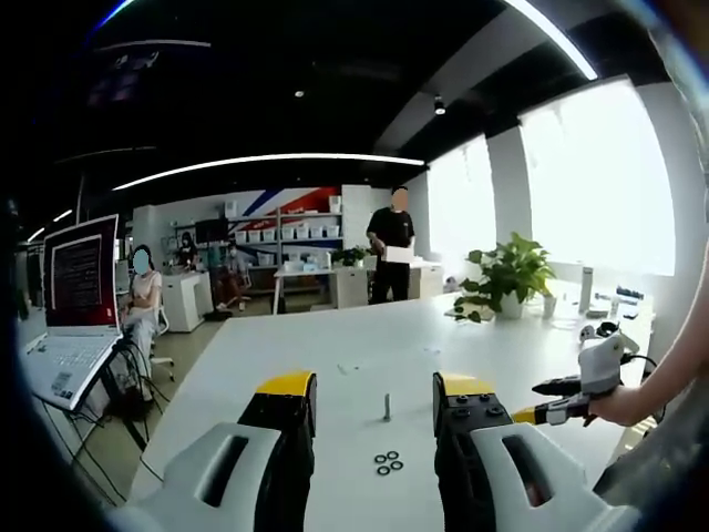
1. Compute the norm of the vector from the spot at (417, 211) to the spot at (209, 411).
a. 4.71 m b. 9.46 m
a
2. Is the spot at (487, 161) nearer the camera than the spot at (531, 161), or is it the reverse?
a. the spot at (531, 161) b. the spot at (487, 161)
a
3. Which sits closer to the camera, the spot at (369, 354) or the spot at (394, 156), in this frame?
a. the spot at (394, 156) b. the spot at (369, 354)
b
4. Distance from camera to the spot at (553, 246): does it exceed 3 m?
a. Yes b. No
b
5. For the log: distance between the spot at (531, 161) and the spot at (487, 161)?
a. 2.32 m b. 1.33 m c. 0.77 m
c
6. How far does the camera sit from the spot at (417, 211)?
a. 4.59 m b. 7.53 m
a
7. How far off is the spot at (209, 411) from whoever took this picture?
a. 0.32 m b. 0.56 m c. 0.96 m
a
